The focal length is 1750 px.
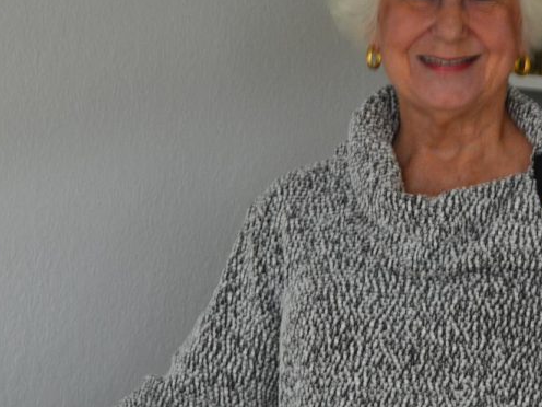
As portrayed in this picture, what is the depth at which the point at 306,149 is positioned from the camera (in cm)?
234

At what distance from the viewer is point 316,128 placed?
2.35 m

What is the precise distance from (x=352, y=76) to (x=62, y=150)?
0.48m

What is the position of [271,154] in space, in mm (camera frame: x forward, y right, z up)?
(2294, 1, 64)

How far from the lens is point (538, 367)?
1.66m

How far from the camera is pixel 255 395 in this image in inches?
73.3

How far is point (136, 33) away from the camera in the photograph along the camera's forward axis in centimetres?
214

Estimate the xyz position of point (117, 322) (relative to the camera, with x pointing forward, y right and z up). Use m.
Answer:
(2.17, -0.19, -0.15)

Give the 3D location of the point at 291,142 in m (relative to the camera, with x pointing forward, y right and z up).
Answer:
(2.32, 0.03, 0.08)

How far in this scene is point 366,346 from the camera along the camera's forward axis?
5.63 ft

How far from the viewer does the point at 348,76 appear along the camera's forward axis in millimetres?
2378

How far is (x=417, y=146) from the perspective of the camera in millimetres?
1845

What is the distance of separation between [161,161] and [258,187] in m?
0.16

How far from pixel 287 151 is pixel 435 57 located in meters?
0.56

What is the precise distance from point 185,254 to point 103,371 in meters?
0.18

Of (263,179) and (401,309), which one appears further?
(263,179)

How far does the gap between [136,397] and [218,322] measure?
0.39 feet

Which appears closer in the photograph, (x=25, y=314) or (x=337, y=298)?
(x=337, y=298)

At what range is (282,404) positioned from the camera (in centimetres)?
179

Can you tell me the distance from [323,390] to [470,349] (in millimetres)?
154

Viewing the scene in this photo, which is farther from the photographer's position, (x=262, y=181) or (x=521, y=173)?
(x=262, y=181)
